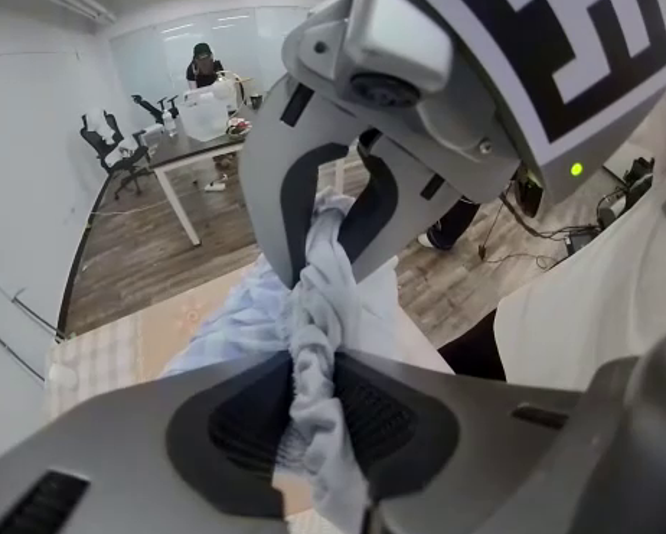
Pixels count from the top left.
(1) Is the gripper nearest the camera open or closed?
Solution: Closed on a cloth
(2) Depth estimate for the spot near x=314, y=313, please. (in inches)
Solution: 4.3 inches
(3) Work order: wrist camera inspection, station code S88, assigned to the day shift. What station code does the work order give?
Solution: The work order gives station code S88.
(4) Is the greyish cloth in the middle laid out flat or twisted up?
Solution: The cloth is twisted up like a rope.
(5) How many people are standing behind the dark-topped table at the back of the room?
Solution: There is one person behind the table.
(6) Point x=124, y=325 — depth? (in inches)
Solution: 15.6 inches
